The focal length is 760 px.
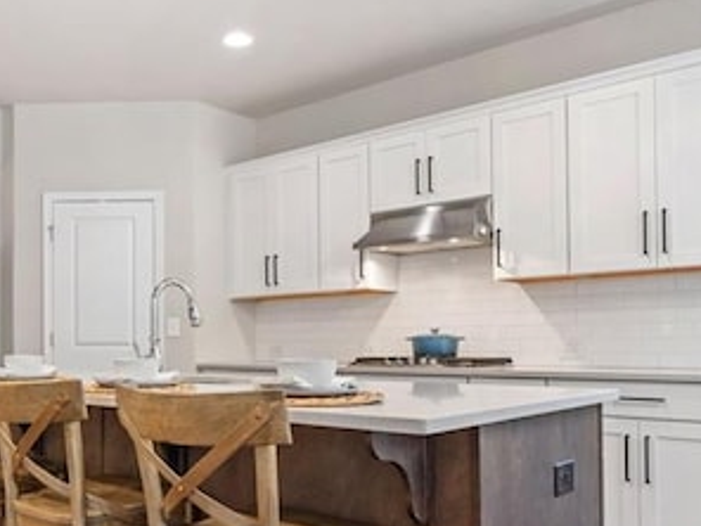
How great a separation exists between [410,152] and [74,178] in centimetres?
233

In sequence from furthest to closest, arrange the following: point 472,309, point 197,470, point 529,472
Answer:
point 472,309 > point 529,472 > point 197,470

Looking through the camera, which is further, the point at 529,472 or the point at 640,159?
the point at 640,159

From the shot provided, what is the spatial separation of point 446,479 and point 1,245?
4.46 m

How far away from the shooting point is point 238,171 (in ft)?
18.0

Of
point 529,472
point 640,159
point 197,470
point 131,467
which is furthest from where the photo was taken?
point 640,159

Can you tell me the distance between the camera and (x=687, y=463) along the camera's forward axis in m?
3.45

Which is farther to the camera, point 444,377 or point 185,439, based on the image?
point 444,377

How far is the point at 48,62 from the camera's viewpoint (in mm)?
4511

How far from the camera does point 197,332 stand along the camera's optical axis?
17.1ft

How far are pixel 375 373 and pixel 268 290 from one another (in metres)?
1.23

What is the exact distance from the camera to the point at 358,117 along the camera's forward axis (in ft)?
17.7

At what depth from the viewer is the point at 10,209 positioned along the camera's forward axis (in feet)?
17.0

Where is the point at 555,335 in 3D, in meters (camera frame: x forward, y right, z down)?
(4.44, 1.08, 0.41)

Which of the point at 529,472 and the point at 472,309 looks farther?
the point at 472,309

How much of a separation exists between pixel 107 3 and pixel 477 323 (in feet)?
8.92

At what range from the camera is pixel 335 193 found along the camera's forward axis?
500cm

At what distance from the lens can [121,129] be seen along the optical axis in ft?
17.3

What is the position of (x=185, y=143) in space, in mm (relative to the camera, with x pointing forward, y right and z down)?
(5316, -1169, -839)

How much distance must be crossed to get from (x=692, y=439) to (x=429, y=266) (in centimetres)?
188

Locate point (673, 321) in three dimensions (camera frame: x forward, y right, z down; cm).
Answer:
(409, 154, 31)

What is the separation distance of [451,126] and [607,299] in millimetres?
1258

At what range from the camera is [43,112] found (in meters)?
5.24
